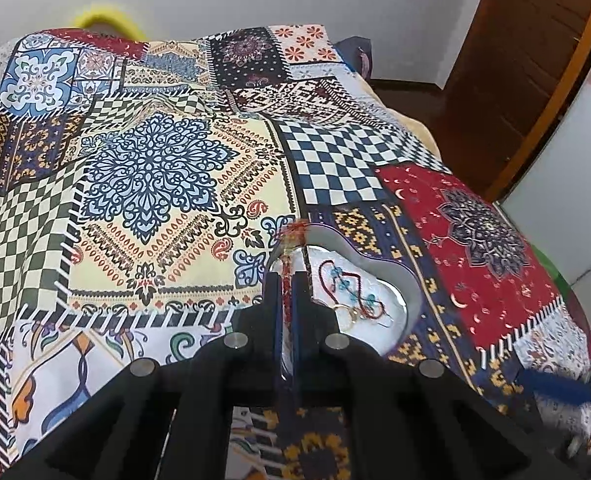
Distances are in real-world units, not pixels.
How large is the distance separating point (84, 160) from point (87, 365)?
0.191 metres

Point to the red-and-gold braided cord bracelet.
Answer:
(288, 281)

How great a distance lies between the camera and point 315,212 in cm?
24.0

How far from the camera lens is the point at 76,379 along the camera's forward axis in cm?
12.4

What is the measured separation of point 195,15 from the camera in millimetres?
938

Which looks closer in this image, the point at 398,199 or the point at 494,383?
the point at 494,383

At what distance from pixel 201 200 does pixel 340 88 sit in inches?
16.47

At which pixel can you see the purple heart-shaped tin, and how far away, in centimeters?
[410,281], 18.3 centimeters

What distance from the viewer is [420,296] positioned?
176 millimetres

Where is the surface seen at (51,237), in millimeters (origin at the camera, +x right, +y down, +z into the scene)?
(-172, 4, 163)

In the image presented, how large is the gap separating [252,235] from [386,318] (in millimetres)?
109

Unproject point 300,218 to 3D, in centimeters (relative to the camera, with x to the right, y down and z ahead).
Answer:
(0.4, -1.7, 23.3)

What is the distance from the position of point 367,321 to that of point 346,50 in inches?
52.95

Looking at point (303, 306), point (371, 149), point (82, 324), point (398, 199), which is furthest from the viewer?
point (371, 149)

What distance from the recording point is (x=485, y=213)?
0.276 meters

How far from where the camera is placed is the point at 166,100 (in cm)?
35.3

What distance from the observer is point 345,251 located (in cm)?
20.0

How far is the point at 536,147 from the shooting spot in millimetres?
816

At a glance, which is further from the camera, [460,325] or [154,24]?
[154,24]
